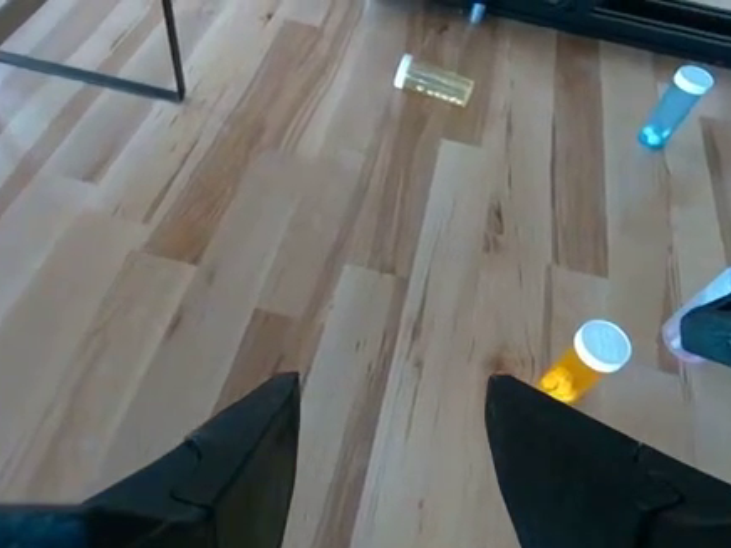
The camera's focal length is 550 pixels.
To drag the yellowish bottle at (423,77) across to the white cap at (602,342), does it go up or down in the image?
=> down
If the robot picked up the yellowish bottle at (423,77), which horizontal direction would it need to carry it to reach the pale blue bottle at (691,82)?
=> right
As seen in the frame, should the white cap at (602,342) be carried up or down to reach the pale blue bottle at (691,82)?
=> up
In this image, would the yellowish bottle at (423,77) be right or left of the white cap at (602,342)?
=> left
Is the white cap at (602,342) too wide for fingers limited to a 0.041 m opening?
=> nope
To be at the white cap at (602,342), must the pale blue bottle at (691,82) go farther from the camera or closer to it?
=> closer
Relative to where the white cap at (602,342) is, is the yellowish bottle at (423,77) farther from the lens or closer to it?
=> farther
